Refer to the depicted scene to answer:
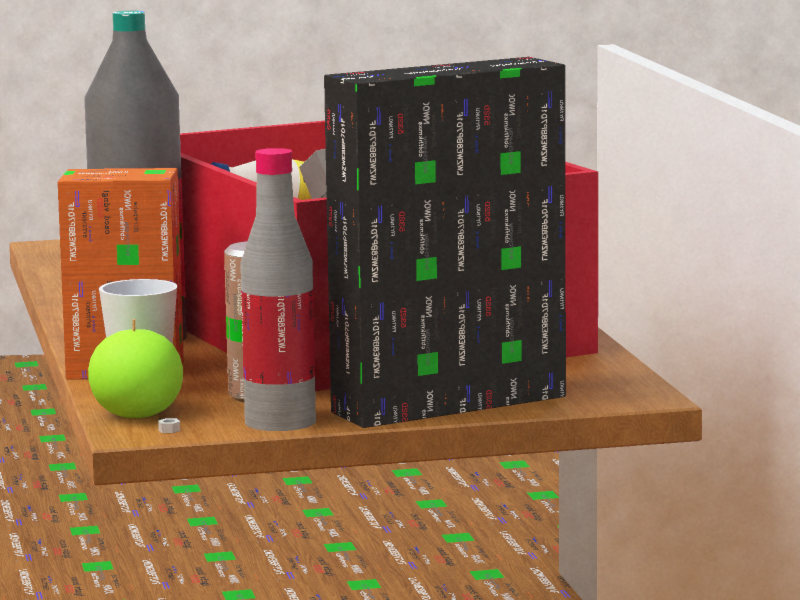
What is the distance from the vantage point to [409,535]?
4.203 metres

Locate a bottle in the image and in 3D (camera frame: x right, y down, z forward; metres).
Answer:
(277,306), at (-0.101, 0.005, 2.295)

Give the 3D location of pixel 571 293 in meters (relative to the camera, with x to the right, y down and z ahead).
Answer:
(0.157, -0.006, 2.542)

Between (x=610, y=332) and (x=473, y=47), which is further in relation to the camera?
(x=473, y=47)

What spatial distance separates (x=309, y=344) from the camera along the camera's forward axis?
231.9 cm

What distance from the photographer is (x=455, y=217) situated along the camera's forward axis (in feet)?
7.634

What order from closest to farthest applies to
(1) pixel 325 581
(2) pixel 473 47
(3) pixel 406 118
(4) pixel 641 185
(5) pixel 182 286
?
(3) pixel 406 118 → (5) pixel 182 286 → (4) pixel 641 185 → (1) pixel 325 581 → (2) pixel 473 47

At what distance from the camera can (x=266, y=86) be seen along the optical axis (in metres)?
5.267

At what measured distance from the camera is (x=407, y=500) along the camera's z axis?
4.381 meters

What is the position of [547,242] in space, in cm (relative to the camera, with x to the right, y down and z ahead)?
(12.6, -4.9, 237.5)

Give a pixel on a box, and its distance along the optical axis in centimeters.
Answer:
(114, 247), 247.1 centimeters

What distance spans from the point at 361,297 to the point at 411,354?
0.234 ft

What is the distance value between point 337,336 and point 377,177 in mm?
149

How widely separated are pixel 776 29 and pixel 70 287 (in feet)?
9.904

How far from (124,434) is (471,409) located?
29.6cm

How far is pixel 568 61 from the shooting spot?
17.320 feet

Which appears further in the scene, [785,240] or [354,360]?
[785,240]

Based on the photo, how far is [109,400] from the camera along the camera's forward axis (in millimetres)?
2339

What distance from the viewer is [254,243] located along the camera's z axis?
7.540ft
